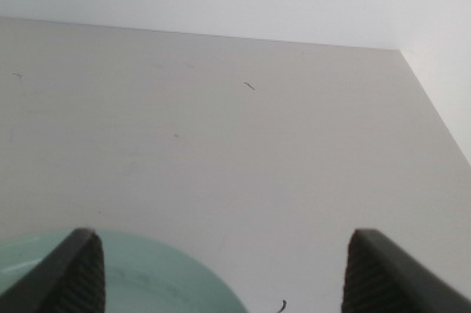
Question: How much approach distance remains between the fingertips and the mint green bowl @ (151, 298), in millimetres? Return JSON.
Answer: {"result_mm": 155}

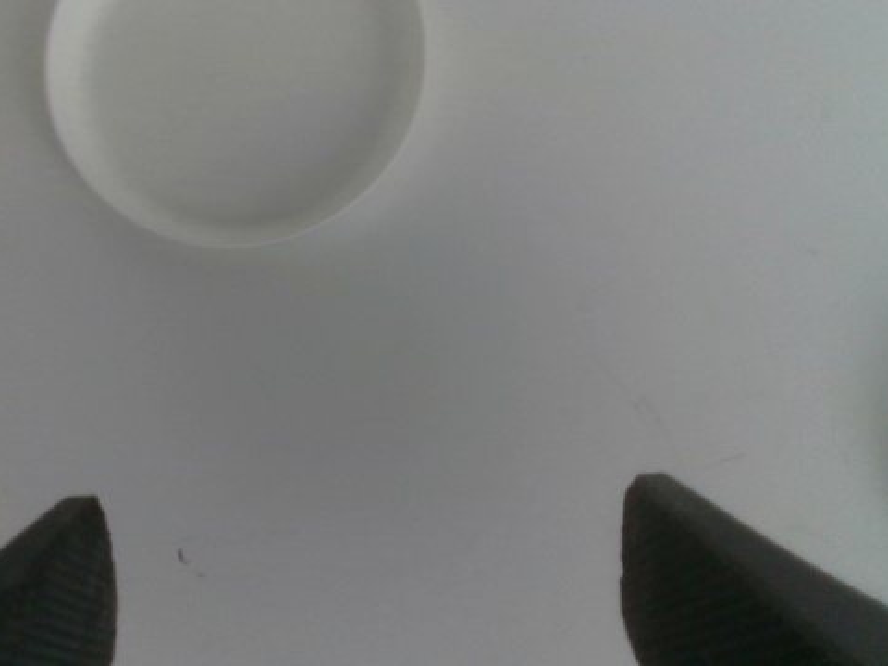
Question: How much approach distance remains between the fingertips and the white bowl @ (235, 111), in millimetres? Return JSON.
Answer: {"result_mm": 327}

